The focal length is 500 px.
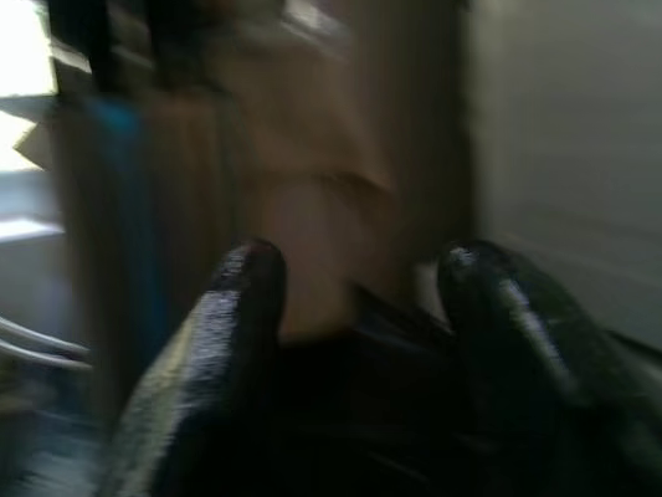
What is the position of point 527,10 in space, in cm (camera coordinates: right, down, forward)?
(15.9, -19.2, 39.8)

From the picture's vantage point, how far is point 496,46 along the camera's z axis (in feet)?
1.43

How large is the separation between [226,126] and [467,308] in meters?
0.21

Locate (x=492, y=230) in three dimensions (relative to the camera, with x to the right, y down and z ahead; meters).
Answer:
(0.152, -0.017, 0.475)

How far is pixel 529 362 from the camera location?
65 mm

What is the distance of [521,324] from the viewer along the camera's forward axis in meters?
0.07

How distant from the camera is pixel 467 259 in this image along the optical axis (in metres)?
0.09

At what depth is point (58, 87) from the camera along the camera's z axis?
0.25 meters

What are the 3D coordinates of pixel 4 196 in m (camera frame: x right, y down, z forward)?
(-0.311, -0.049, 0.455)

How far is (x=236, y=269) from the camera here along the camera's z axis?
83 millimetres

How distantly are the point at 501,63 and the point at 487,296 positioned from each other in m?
0.41

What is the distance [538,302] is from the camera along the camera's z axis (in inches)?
2.76

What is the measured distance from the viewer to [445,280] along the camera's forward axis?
0.318 feet

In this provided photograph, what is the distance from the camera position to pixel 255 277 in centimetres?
8.1

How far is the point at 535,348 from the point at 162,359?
48 mm
